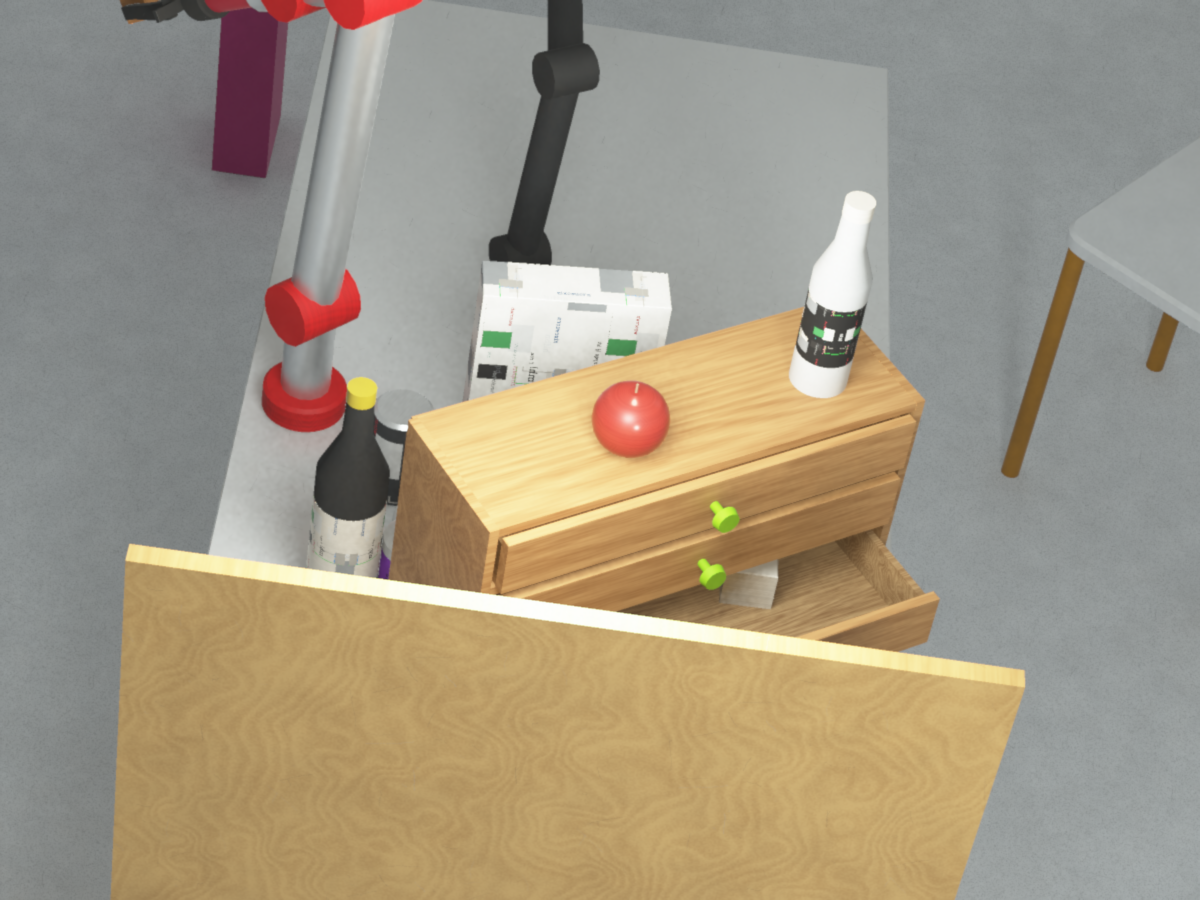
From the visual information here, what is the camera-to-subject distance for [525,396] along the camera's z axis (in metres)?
3.09

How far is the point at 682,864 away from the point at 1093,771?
4.993 feet

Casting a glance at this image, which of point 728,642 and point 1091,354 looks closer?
point 728,642

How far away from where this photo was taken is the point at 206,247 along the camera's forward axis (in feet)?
15.69

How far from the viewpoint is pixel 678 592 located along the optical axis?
3.26 meters

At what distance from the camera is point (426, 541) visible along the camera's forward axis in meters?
3.08

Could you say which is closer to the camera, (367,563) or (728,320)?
(367,563)

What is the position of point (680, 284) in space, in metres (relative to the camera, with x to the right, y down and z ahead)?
(0.098, -0.201, 3.782)

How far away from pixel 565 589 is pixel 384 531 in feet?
0.96

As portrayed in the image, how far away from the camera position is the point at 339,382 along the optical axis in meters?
3.52

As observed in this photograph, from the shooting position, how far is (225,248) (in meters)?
4.79

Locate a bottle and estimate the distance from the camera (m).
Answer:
(835, 305), 3.071 m

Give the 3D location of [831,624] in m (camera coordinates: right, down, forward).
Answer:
(0.242, 0.182, 3.256)

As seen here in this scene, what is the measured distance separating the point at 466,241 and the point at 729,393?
739mm

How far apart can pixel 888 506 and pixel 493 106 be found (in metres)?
1.00

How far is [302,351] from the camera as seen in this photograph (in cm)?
344.1

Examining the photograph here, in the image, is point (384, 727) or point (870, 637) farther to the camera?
point (870, 637)

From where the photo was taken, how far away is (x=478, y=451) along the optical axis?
302.6 centimetres
